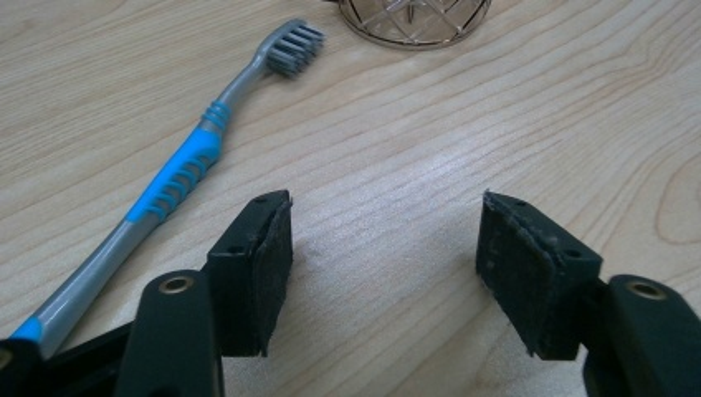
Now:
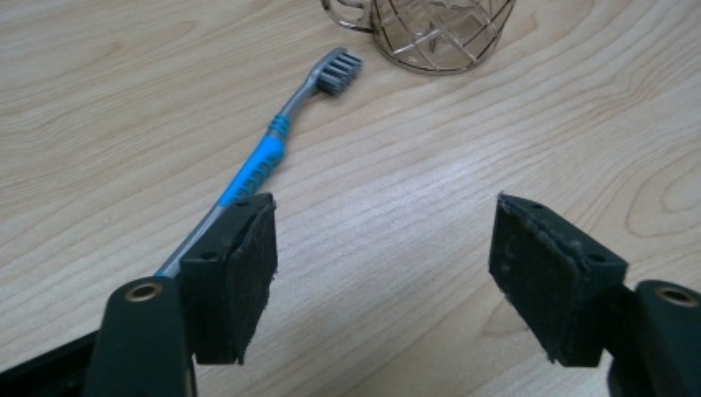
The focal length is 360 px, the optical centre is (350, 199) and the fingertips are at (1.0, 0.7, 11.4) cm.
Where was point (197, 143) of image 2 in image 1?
[116, 140]
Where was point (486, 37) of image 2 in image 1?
[473, 1]
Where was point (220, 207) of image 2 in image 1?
[129, 223]
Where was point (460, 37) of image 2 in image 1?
[443, 3]
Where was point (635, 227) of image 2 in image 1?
[667, 231]
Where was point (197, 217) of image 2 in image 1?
[102, 236]
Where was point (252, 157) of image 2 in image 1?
[175, 157]
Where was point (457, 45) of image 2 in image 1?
[439, 12]
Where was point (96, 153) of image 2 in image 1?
out of view
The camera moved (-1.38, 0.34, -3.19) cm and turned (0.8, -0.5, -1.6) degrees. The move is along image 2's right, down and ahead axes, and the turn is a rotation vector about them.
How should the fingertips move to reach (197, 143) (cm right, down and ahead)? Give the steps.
Match in image 1: (116, 140)
Lens distortion: small
With the camera's turn undone = (116, 140) rotated by (-0.8, 0.5, 1.6) degrees = (123, 139)
Shift in x = 123 − 197 = -74 px
Pixels from centre = 123 − 350 = -227 px
Depth = (focal length × move right − pixels from centre × move ahead) ÷ shift = (360 × (-1.38) − (-227) × (-3.19)) ÷ (-74) = (-496.8 − 724.13) ÷ (-74) = -1220.93 ÷ (-74) = 16.5 cm
Right of the camera = (x − centre x) × depth ÷ focal length = (197 − 350) × 16.5 ÷ 360 = -7.0 cm
Down from the camera = (y − centre y) × depth ÷ focal length = (143 − 199) × 16.5 ÷ 360 = -2.6 cm
Offset = (right, down, depth) − fingertips = (-7.0, -2.6, 16.5) − (1.0, 0.7, 11.4) = (-8.0, -3.3, 5.1) cm
Is that point where the fingertips would close? no
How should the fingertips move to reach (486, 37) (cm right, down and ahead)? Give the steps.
Match in image 1: (473, 1)
Lens distortion: small
With the camera's turn undone = (473, 1) rotated by (-0.8, 0.5, 1.6) degrees = (481, 10)
Shift in y = 10 − 37 = -27 px
Pixels from centre = 10 − 199 = -189 px
Depth = (focal length × move down − pixels from centre × move ahead) ÷ shift = (360 × 0.34 − (-189) × (-3.19)) ÷ (-27) = (122.4 − 602.91) ÷ (-27) = -480.51 ÷ (-27) = 17.8 cm
Right of the camera = (x − centre x) × depth ÷ focal length = (486 − 350) × 17.8 ÷ 360 = 6.7 cm
Down from the camera = (y − centre y) × depth ÷ focal length = (37 − 199) × 17.8 ÷ 360 = -8.0 cm
Offset = (right, down, depth) − fingertips = (6.7, -8.0, 17.8) − (1.0, 0.7, 11.4) = (5.7, -8.7, 6.4) cm
Is that point where the fingertips would close? no
